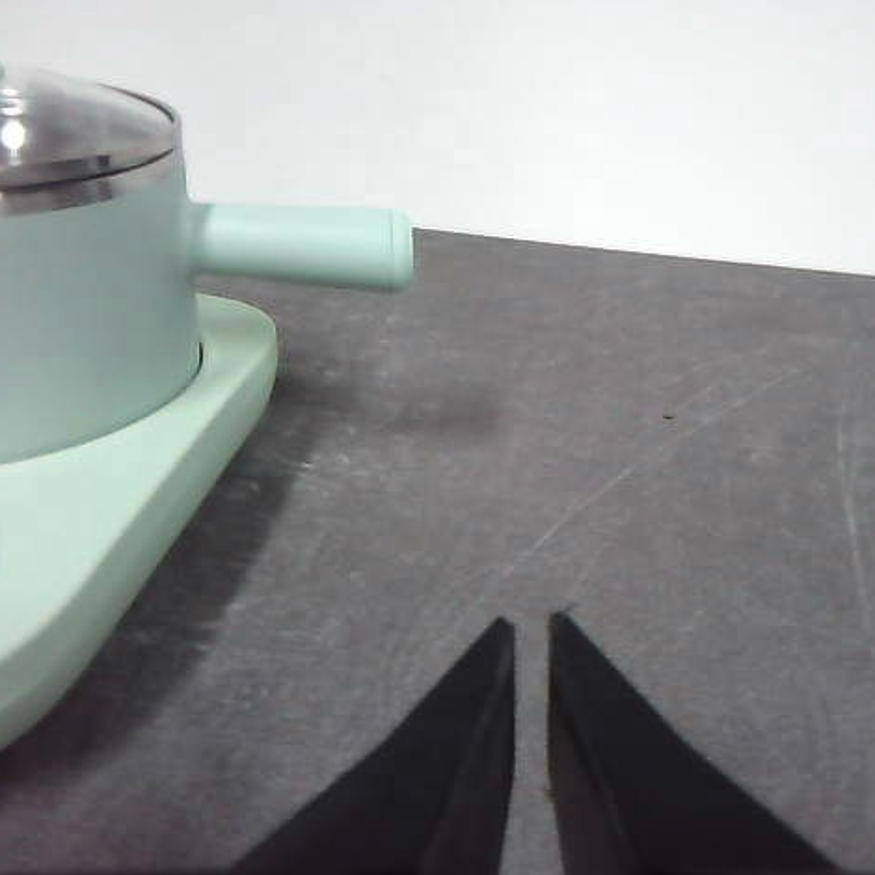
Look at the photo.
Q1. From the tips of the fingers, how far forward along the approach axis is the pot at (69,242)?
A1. 158 millimeters more.

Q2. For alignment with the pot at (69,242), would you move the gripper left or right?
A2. Easy: left.

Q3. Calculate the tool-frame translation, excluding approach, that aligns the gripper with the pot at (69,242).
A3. It's 141 millimeters left and 36 millimeters up in the gripper's frame.

